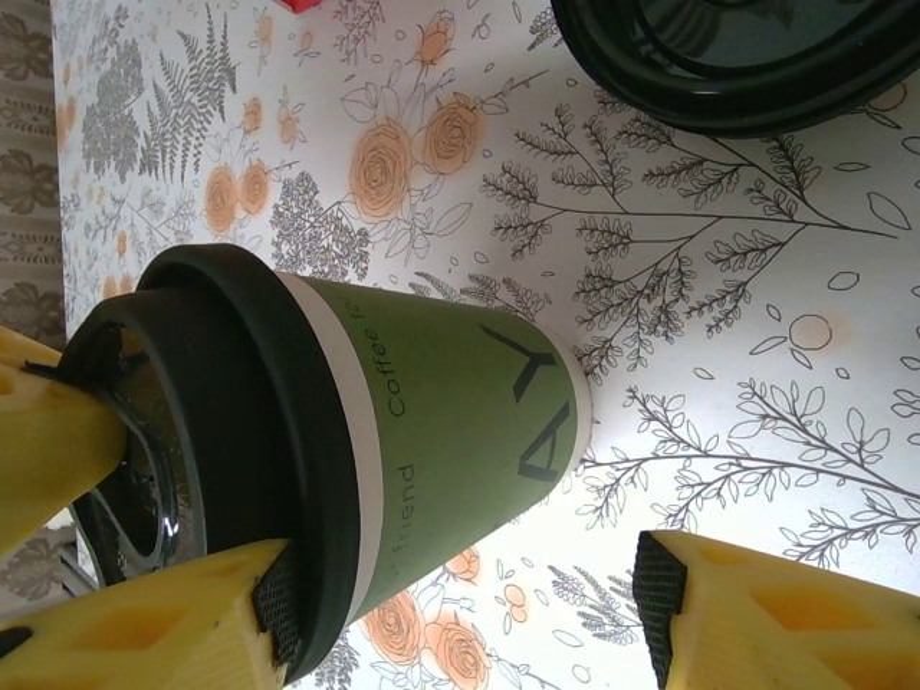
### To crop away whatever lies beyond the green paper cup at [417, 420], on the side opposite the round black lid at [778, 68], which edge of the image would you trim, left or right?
Left

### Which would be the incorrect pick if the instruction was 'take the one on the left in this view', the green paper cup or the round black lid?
The round black lid

